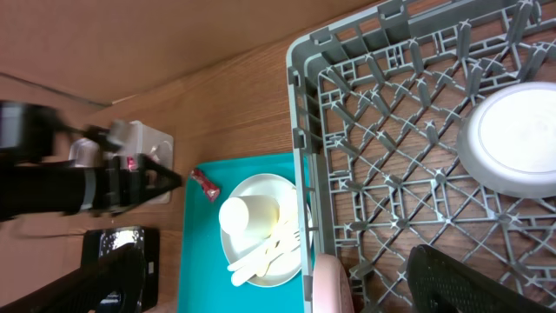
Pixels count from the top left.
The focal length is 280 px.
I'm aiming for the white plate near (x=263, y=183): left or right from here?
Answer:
left
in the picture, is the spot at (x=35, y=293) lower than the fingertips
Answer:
yes
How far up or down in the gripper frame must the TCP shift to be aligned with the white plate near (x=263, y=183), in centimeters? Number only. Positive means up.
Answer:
-18.5
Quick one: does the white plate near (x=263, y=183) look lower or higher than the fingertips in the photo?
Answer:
higher
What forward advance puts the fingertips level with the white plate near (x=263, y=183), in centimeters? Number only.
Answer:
36.7
